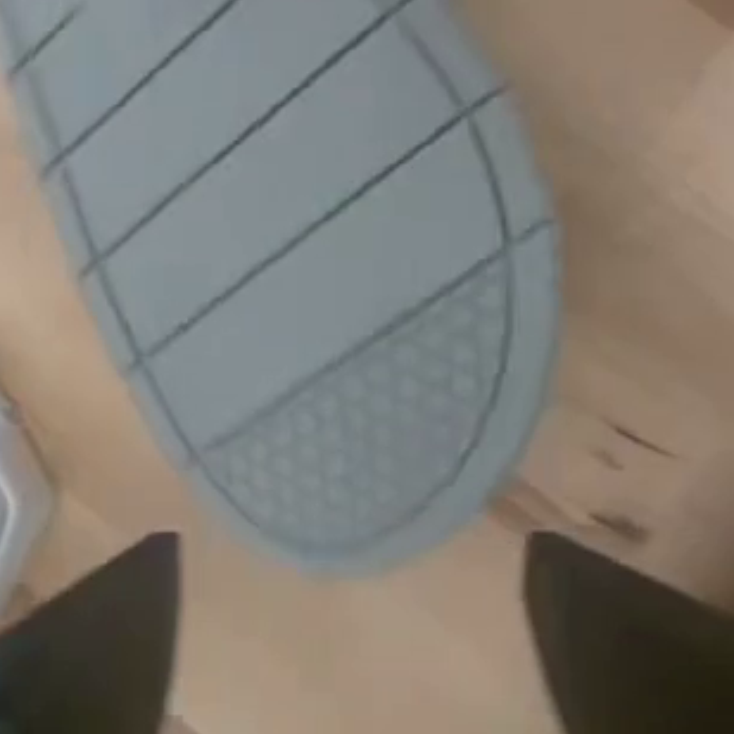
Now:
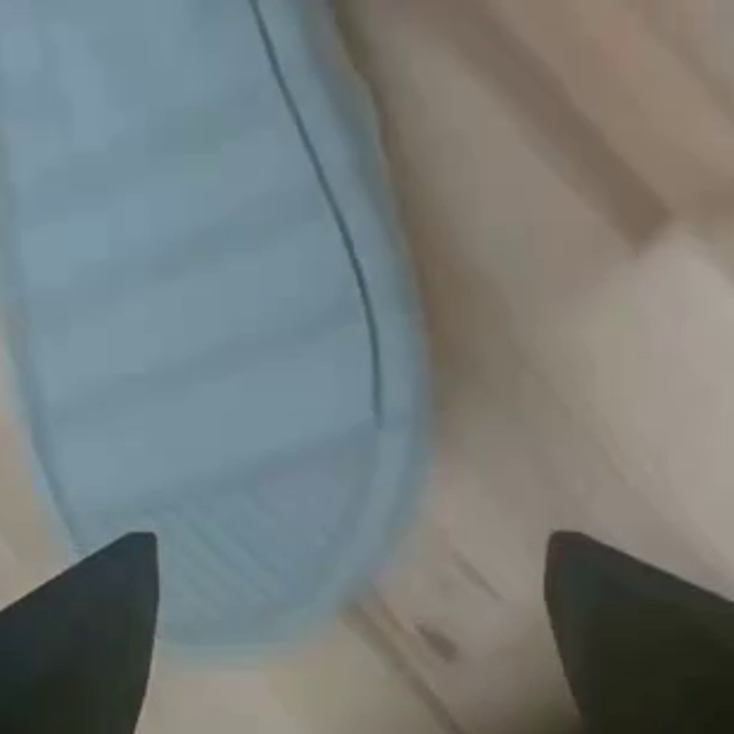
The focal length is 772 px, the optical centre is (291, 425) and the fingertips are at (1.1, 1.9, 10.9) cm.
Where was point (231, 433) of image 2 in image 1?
[340, 309]
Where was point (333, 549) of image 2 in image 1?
[473, 425]
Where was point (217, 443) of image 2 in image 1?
[327, 325]
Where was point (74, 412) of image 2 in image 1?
[170, 338]
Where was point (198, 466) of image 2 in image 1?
[312, 357]
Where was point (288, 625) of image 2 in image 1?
[428, 534]
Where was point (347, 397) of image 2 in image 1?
[465, 231]
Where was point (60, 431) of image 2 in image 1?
[159, 364]
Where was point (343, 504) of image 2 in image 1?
[481, 361]
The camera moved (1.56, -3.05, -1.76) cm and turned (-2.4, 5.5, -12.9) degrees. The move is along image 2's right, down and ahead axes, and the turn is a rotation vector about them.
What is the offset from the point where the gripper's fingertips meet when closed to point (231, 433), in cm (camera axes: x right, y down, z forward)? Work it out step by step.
Match in image 1: (340, 309)
Lens distortion: small
Corrected for the turn = (340, 309) rotated by (2.4, -5.5, 12.9) degrees = (295, 282)
Disparity in y = 282 - 433 = -151 px
Pixels from centre = 282 - 425 = -143 px
Depth = (focal length * move down - pixels from centre * move ahead) / disparity = (772 * (-3.05) - (-143) * (-1.76)) / (-151) = (-2354.6 - 251.68) / (-151) = -2606.28 / (-151) = 17.3 cm
Right of the camera = (x - centre x) * depth / focal length = (231 - 291) * 17.3 / 772 = -1.3 cm
Down from the camera = (y - centre y) * depth / focal length = (433 - 425) * 17.3 / 772 = 0.2 cm
Offset = (right, down, depth) - fingertips = (-1.3, 0.2, 17.3) - (1.1, 1.9, 10.9) = (-2.4, -1.7, 6.4) cm
If I closed now, would that point be between the fingertips? no
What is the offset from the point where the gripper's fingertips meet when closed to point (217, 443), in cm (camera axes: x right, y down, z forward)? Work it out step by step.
Match in image 1: (327, 325)
Lens distortion: small
Corrected for the turn = (327, 325) rotated by (2.4, -5.5, 12.9) degrees = (279, 295)
Disparity in y = 295 - 443 = -148 px
Pixels from centre = 295 - 425 = -130 px
Depth = (focal length * move down - pixels from centre * move ahead) / disparity = (772 * (-3.05) - (-130) * (-1.76)) / (-148) = (-2354.6 - 228.8) / (-148) = -2583.4 / (-148) = 17.5 cm
Right of the camera = (x - centre x) * depth / focal length = (217 - 291) * 17.5 / 772 = -1.7 cm
Down from the camera = (y - centre y) * depth / focal length = (443 - 425) * 17.5 / 772 = 0.4 cm
Offset = (right, down, depth) - fingertips = (-1.7, 0.4, 17.5) - (1.1, 1.9, 10.9) = (-2.8, -1.5, 6.6) cm
If I closed now, would that point be between the fingertips? no
